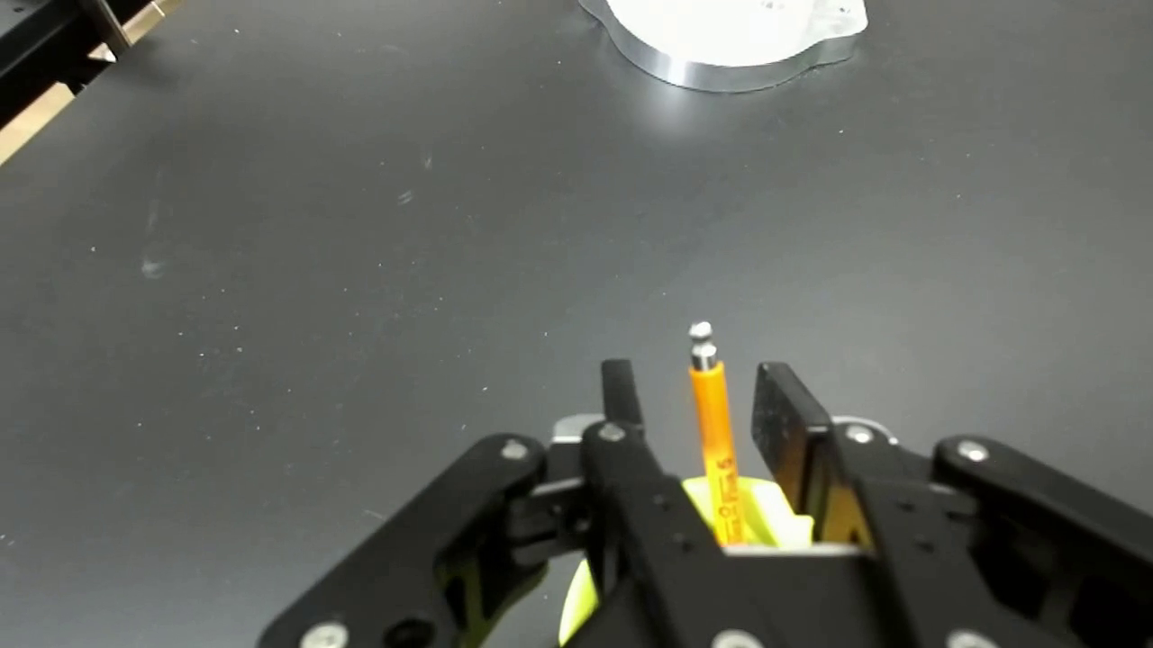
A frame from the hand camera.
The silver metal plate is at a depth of 41.2 centimetres.
